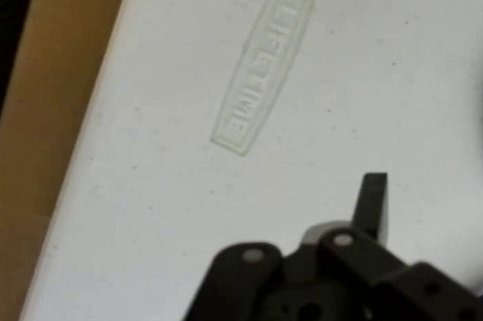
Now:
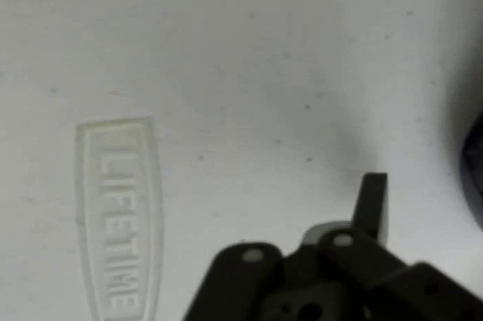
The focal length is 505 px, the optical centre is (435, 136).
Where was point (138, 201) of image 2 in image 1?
[282, 48]
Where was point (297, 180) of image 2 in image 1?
[380, 77]
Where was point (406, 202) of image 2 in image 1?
[445, 132]
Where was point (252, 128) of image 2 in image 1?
[368, 24]
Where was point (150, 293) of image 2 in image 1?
[255, 127]
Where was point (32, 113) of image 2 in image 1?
out of view
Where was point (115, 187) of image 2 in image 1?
[275, 31]
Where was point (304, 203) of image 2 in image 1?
[378, 98]
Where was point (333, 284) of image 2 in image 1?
on the gripper
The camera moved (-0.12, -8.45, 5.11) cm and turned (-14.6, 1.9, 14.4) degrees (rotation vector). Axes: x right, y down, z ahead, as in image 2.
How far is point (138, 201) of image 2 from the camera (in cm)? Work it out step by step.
Same point in image 1: (282, 48)
Lens distortion: small
With the camera's turn undone = (282, 48) rotated by (14.6, -1.9, -14.4) degrees = (216, -46)
Parallax in y = -46 - 201 = -247 px
Pixels from centre = -46 - 136 = -182 px
Depth = (focal length * move down - pixels from centre * move ahead) / parallax = (505 * (-8.45) - (-182) * 5.11) / (-247) = (-4267.25 - (-930.02)) / (-247) = -3337.23 / (-247) = 13.5 cm
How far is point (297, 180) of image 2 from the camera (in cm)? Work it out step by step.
Same point in image 1: (380, 77)
Lens distortion: small
With the camera's turn undone = (380, 77) rotated by (14.6, -1.9, -14.4) degrees = (328, -40)
Parallax in y = -40 - 180 = -220 px
Pixels from centre = -40 - 136 = -176 px
Depth = (focal length * move down - pixels from centre * move ahead) / parallax = (505 * (-8.45) - (-176) * 5.11) / (-220) = (-4267.25 - (-899.36)) / (-220) = -3367.89 / (-220) = 15.3 cm
